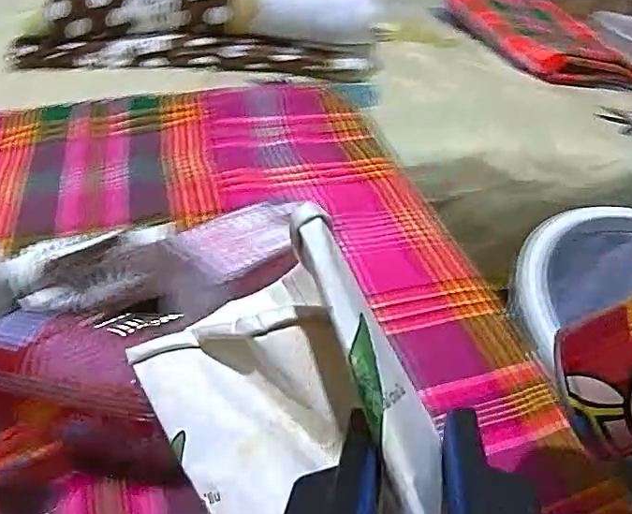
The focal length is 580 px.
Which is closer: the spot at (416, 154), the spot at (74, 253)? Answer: The spot at (74, 253).
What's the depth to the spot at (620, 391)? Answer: About 165 mm.
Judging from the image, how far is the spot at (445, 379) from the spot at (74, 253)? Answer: About 182 mm.
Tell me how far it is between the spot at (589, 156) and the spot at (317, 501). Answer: About 669 mm.
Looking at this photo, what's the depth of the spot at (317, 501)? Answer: About 93 mm.
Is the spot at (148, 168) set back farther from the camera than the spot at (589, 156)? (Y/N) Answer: N.
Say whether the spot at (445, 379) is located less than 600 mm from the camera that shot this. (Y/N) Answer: Y.
